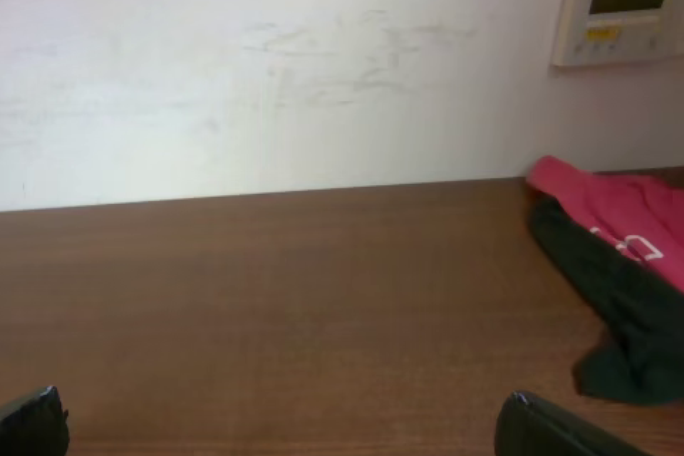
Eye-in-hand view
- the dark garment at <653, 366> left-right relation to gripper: Right
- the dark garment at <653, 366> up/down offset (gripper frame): 13 cm down
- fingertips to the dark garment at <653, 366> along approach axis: 17 cm
